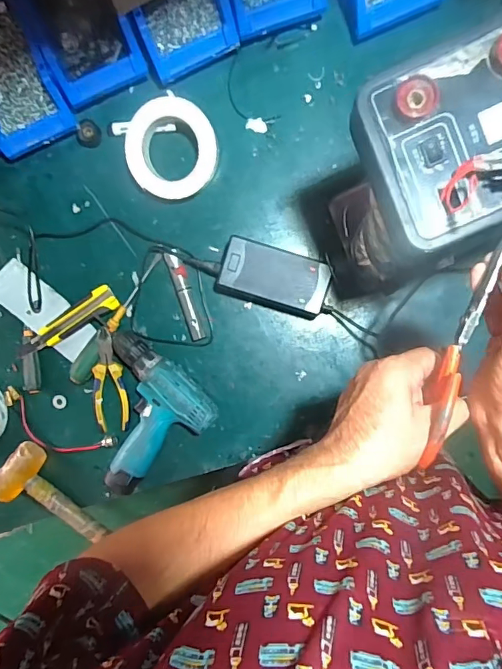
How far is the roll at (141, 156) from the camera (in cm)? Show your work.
Opposite edges: (170, 92), (170, 202)
True size parallel to the image plane ≈ 14.6 cm
Size in the image = 202 - 92 = 110 px
Focal length ≈ 470 px
Depth = focal length × true size / size in the image = 470 × 14.6 / 110 = 62.4 cm
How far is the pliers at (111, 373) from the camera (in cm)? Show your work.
Opposite edges: (102, 327), (110, 437)
True size parallel to the image plane ≈ 16.3 cm
Size in the image = √((110 - 102)² + (437 - 327)²) = 110 px
Depth = focal length × true size / size in the image = 470 × 16.3 / 110 = 69.6 cm
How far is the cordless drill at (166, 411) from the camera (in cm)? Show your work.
Opposite edges: (129, 330), (120, 495)
True size parallel to the image plane ≈ 24.5 cm
Size in the image = √((129 - 120)² + (495 - 330)²) = 165 px
Depth = focal length × true size / size in the image = 470 × 24.5 / 165 = 69.8 cm
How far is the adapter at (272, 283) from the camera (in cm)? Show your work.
Opposite edges: (221, 261), (327, 295)
True size parallel to the image plane ≈ 15.5 cm
Size in the image = √((327 - 221)² + (295 - 261)²) = 111 px
Depth = focal length × true size / size in the image = 470 × 15.5 / 111 = 65.6 cm
